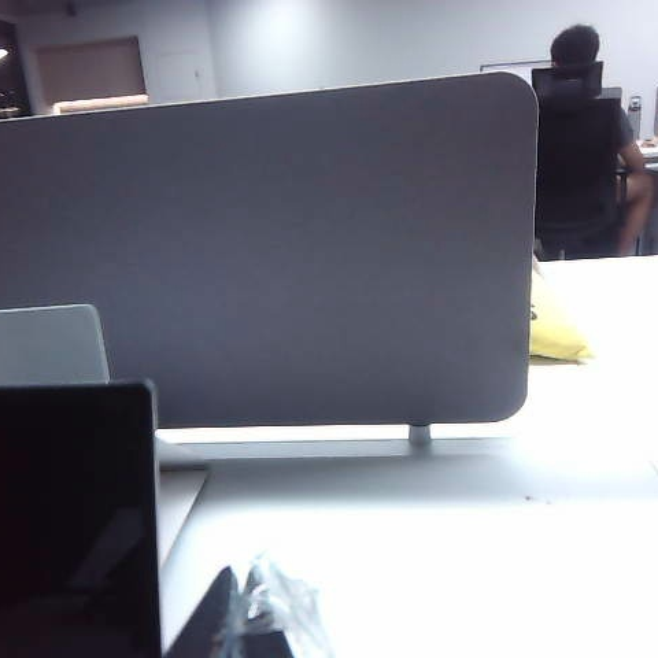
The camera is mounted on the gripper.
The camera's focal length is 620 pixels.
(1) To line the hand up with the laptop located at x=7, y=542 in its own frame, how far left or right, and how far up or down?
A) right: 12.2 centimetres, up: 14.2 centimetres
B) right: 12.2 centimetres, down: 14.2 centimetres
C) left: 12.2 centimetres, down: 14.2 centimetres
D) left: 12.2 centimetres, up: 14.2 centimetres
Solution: C) left: 12.2 centimetres, down: 14.2 centimetres
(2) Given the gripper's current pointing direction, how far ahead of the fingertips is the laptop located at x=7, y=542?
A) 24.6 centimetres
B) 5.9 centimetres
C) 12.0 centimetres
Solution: C) 12.0 centimetres
